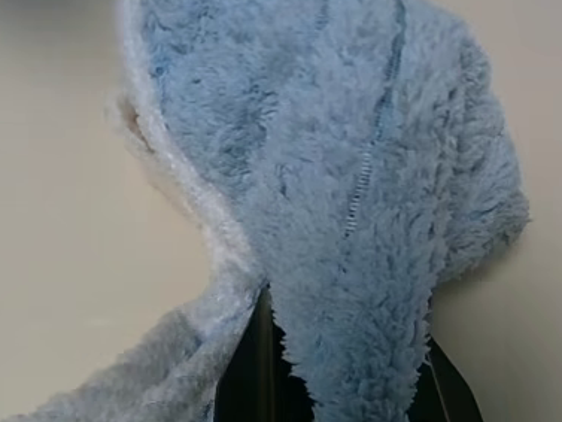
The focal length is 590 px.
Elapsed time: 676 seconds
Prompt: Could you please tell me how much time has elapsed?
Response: The elapsed time is 676 seconds.

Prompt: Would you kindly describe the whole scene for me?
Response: A fluffy, light blue cloth with a paler edge lies bunched up over a plain cream or beige surface. Dark gripper fingers reach in from the bottom of the view, and part of the cloth hangs over or between them.

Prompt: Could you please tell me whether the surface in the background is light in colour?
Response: Yes, it is.

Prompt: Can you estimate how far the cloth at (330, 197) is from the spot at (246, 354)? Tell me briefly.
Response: About 3.2 cm apart.

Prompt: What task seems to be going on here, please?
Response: Handling a cloth with a gripper.

